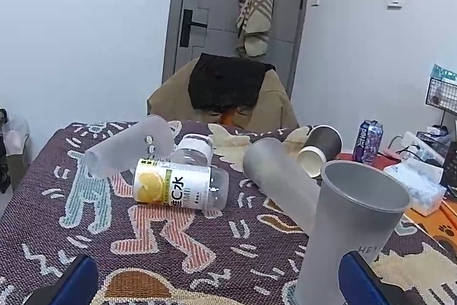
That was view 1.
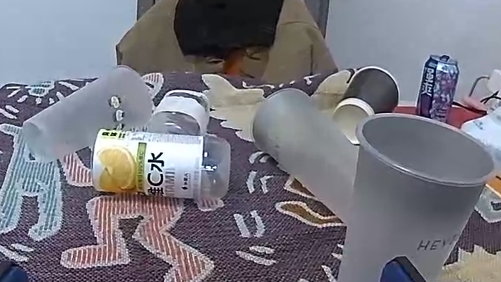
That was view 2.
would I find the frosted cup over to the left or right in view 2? Left.
